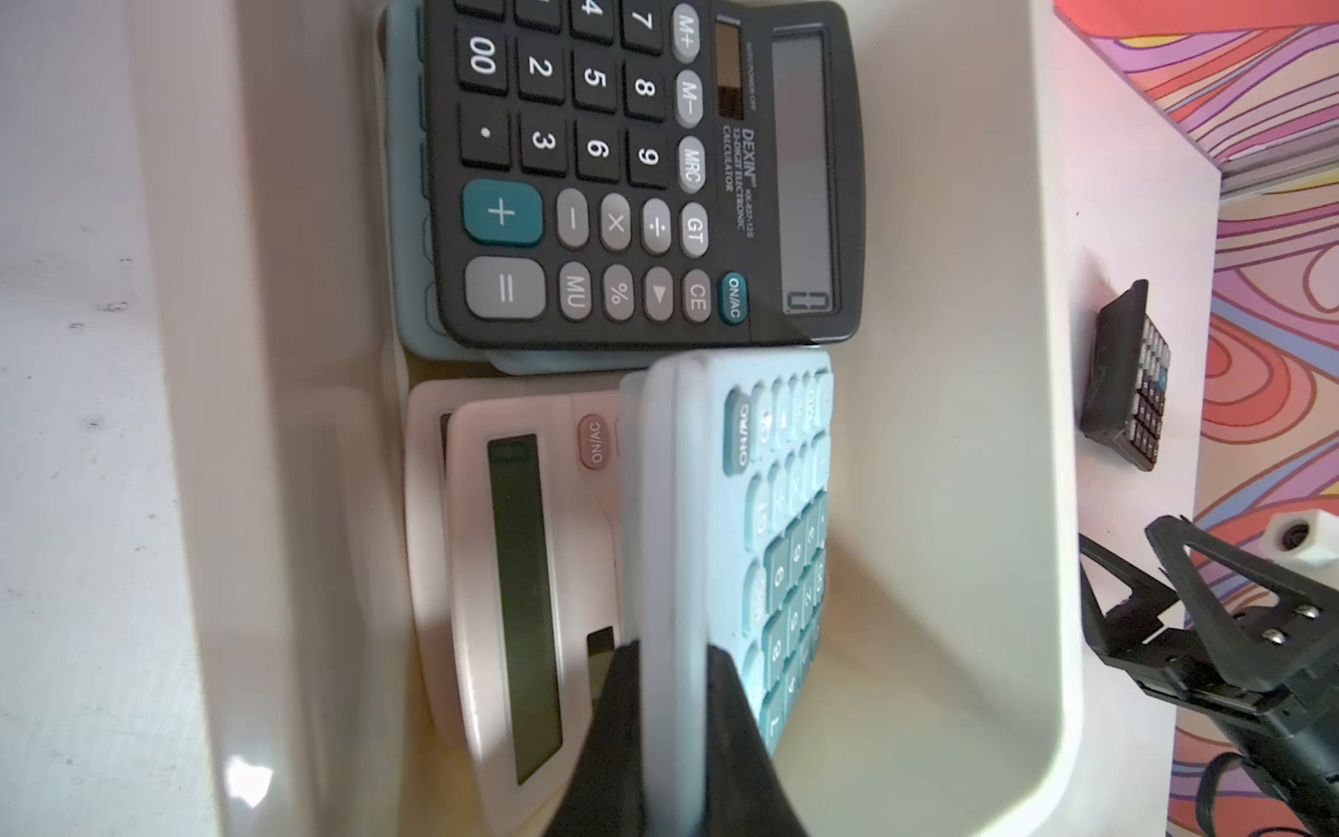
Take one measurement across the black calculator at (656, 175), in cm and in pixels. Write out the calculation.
Physical size ≈ 15.3 cm
Endpoints: (428, 175), (863, 175)
Apparent size = 863 - 428 = 435 px
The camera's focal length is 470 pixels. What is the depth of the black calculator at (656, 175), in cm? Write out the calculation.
Depth = focal length · physical size / apparent size = 470 · 15.3 / 435 = 16.5 cm
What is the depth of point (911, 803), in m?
0.148
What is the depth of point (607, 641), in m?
0.164
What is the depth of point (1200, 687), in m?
0.292
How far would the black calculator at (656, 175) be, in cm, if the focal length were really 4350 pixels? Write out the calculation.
Depth = focal length · physical size / apparent size = 4350 · 15.3 / 435 = 153.0 cm
